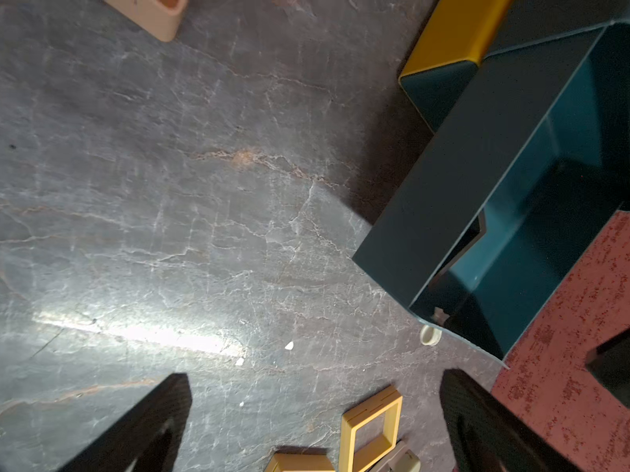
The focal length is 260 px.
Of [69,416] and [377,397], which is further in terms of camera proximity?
[377,397]

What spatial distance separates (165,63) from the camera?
0.507 feet

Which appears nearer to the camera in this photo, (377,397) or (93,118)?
(93,118)

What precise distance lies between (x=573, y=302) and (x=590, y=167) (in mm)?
534

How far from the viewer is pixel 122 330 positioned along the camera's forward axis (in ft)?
0.582

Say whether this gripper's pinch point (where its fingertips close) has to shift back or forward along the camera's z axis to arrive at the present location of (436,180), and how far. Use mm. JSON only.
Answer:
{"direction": "forward", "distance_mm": 70}

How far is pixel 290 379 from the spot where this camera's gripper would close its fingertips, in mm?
196

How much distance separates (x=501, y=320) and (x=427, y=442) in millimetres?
362

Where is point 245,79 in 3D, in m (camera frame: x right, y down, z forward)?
(-0.047, -0.099, 0.179)

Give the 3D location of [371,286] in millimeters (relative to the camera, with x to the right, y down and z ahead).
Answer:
(64, 54, 300)

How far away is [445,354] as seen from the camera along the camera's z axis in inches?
17.36

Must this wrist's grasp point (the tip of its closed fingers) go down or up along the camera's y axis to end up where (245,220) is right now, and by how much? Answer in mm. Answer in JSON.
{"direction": "up", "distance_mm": 61}

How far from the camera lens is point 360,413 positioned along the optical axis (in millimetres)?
334

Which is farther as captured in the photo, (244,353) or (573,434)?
(573,434)

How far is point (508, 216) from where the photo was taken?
0.899 feet

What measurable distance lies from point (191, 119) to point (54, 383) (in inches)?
6.93

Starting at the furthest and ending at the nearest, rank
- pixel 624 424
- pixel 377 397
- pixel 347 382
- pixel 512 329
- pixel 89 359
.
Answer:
pixel 624 424
pixel 377 397
pixel 347 382
pixel 512 329
pixel 89 359

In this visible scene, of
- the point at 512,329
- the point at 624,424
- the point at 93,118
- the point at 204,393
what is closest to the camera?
the point at 93,118

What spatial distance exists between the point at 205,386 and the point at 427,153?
0.792ft

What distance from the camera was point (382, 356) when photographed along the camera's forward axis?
0.346 metres

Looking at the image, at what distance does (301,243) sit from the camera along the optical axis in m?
0.235

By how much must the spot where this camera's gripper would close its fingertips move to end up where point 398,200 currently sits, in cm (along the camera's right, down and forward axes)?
(5.7, -7.2, 8.6)

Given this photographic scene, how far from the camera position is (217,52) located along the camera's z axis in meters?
0.167

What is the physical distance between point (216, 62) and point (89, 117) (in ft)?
0.254

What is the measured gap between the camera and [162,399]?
80 mm

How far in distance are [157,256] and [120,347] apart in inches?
2.50

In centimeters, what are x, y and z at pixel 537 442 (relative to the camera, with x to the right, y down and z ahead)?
(5.2, 4.5, 6.2)
